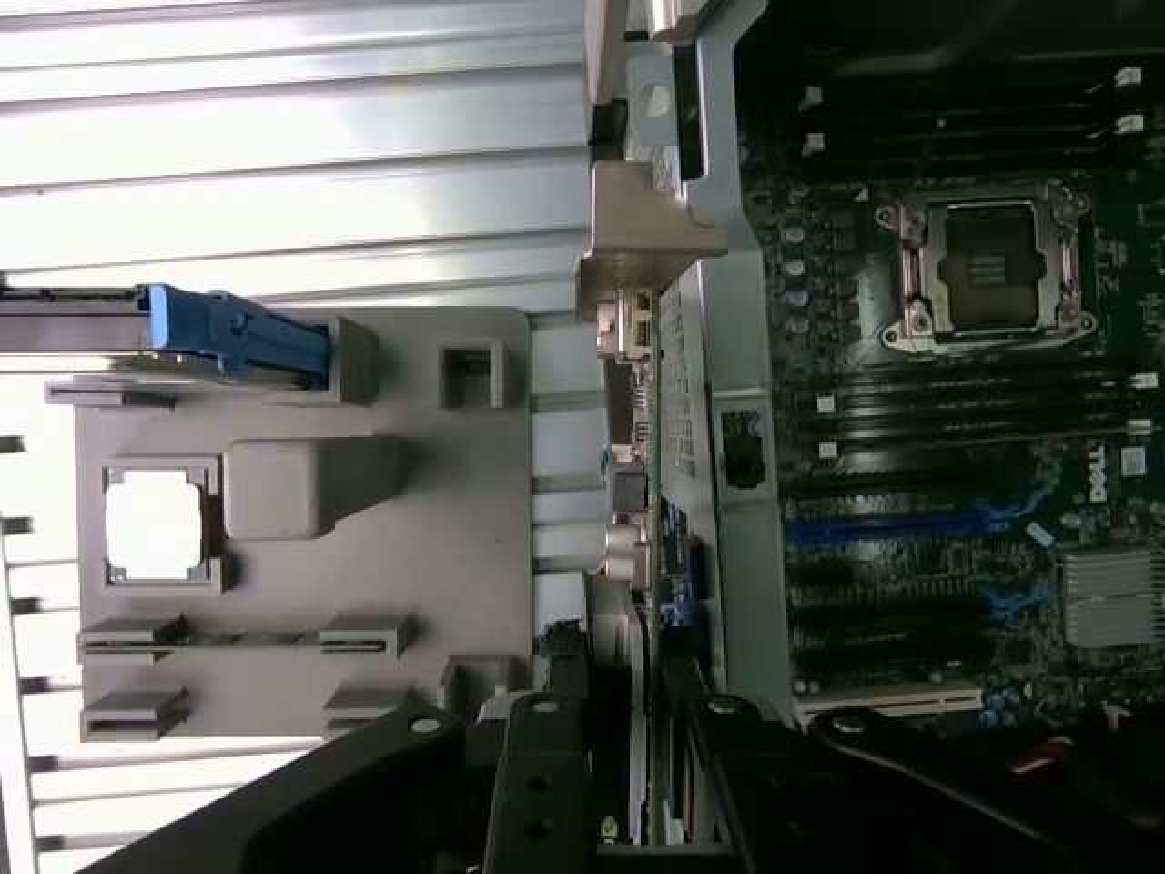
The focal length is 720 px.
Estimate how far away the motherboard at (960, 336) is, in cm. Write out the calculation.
Actual size ≈ 30.3 cm
Opposite edges: (949, 78), (977, 729)
Size in pixels = √((977 - 949)² + (729 - 78)²) = 652 px
Distance = focal length × actual size / size in pixels = 720 × 30.3 / 652 = 33.5 cm
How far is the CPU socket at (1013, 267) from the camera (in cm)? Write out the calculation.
Actual size ≈ 8.4 cm
Opposite edges: (900, 277), (1078, 262)
Size in pixels = √((1078 - 900)² + (277 - 262)²) = 179 px
Distance = focal length × actual size / size in pixels = 720 × 8.4 / 179 = 33.8 cm
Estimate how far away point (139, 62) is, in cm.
34.3
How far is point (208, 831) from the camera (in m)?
0.076
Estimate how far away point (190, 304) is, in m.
0.190
